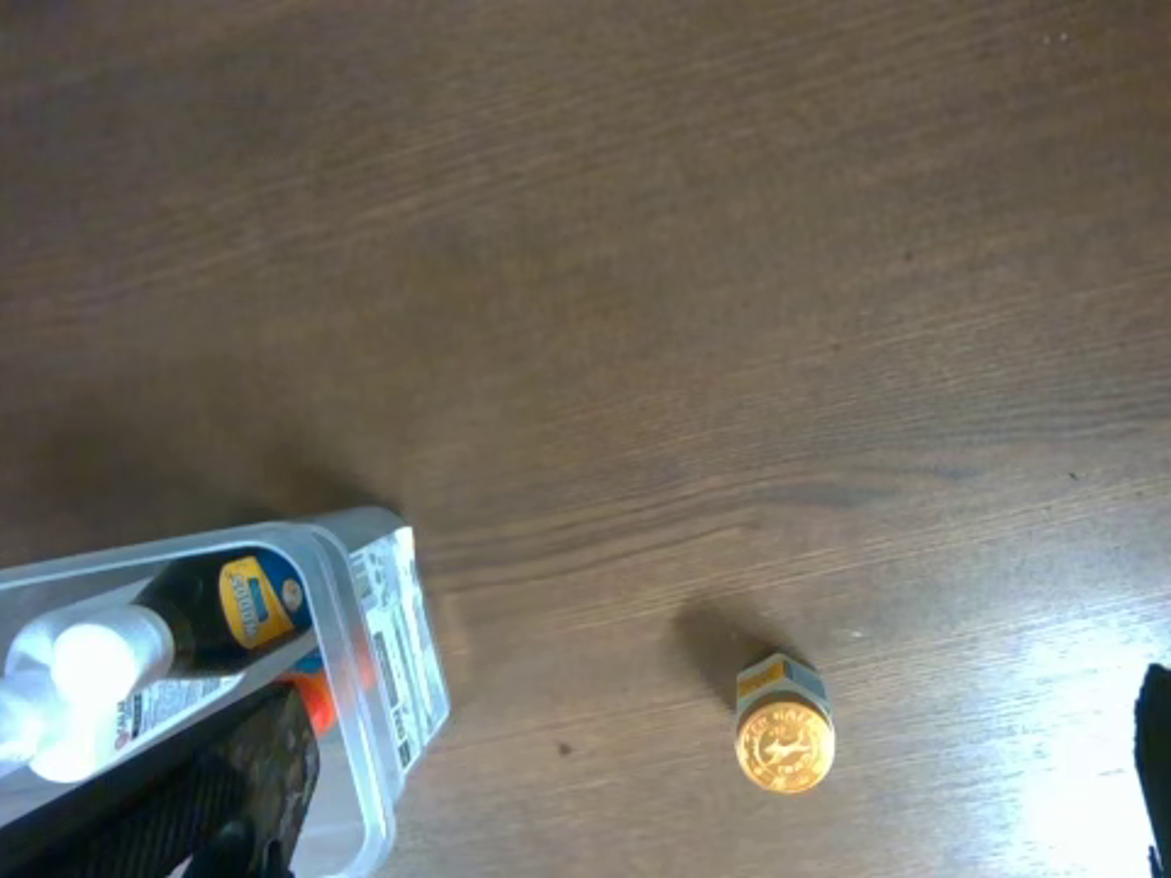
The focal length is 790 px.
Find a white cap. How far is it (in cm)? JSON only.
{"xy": [111, 657], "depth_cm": 25.6}
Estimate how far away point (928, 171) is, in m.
0.34
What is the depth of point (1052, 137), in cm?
33.5
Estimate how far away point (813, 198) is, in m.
0.34
